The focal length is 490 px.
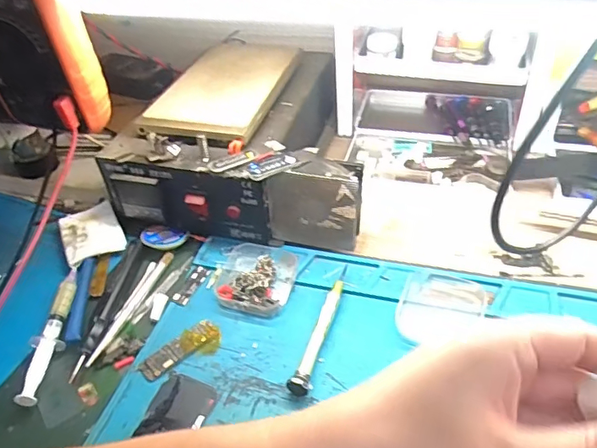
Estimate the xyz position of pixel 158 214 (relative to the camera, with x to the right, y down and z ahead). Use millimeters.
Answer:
(-132, -9, 466)

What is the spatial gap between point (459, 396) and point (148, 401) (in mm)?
260

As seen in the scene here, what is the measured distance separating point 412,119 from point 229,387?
43.6 centimetres

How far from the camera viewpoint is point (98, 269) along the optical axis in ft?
1.504

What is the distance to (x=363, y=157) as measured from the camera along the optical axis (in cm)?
56.3

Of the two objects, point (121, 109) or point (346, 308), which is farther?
point (121, 109)

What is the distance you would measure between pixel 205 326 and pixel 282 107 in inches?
9.05

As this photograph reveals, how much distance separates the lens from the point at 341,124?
1.951 feet

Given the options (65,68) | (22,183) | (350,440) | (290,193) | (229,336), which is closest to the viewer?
(350,440)

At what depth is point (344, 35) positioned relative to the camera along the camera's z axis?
0.519 meters

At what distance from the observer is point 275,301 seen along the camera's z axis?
41.5 centimetres

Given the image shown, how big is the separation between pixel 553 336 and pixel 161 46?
64.1cm

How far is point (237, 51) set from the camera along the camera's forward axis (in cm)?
57.0

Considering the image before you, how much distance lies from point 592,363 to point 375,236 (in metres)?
0.287

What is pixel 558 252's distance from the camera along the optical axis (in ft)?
1.447

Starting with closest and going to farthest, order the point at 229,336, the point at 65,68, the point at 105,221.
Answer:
the point at 65,68, the point at 229,336, the point at 105,221

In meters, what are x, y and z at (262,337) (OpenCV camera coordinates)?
(-0.029, 0.091, 0.396)

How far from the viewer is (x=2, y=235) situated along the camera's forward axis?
51.1cm

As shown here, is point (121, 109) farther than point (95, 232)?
Yes

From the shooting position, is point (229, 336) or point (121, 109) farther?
point (121, 109)

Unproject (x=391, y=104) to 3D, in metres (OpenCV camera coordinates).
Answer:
(0.124, -0.159, 0.656)

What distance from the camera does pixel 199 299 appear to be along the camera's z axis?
42.6 centimetres

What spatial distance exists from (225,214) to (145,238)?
83 millimetres
